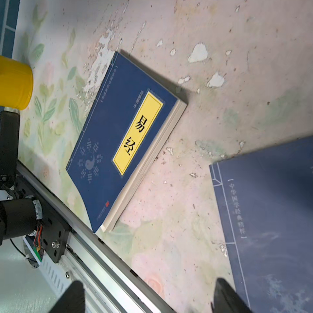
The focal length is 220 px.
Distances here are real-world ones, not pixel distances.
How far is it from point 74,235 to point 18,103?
11.17 inches

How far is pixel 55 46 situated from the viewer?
394mm

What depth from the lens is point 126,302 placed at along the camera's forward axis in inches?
10.93

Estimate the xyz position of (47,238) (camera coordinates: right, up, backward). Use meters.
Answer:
(-0.190, -0.134, -0.370)

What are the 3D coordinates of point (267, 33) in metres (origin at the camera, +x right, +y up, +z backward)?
(0.093, 0.097, -0.197)

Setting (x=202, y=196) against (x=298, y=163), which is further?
(x=202, y=196)

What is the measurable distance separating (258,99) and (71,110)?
0.28 metres

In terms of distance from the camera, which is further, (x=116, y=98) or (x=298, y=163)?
(x=116, y=98)

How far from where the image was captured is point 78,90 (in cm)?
35.0

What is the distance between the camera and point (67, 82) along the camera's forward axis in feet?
1.21

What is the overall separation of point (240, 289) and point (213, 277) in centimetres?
2.6

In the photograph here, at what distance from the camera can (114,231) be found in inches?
11.60

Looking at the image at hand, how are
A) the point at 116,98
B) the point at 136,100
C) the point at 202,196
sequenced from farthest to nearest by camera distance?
the point at 116,98 → the point at 136,100 → the point at 202,196

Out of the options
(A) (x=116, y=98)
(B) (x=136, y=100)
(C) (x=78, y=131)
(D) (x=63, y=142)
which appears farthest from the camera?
(D) (x=63, y=142)

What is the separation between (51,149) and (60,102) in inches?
3.21

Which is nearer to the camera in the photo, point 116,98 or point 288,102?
point 288,102

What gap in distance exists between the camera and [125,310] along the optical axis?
10.91 inches

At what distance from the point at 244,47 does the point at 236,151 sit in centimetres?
8.8

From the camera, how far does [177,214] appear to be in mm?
239

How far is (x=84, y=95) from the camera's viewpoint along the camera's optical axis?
1.123 feet

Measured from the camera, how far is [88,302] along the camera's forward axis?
314 millimetres

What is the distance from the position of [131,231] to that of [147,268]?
4.5cm

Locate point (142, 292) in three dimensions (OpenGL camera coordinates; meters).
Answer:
(-0.017, -0.156, -0.266)
